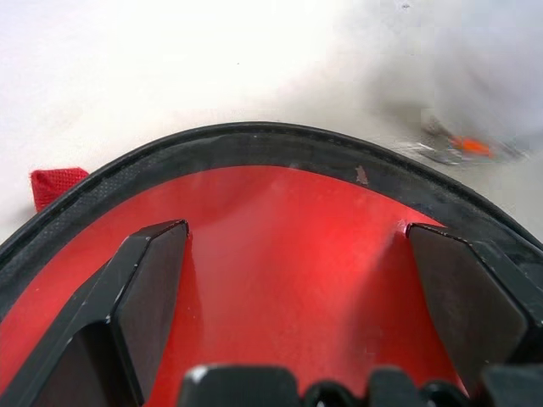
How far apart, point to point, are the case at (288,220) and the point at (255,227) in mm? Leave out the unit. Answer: 11
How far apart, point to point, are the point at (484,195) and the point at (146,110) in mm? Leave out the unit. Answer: 150
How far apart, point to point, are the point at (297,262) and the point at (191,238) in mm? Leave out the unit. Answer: 35
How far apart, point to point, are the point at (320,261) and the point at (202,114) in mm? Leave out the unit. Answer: 89
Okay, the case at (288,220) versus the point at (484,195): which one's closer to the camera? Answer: case at (288,220)
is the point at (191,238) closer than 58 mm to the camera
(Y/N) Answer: N
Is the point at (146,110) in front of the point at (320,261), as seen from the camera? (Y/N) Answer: N
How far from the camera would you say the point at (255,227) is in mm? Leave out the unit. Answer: 111
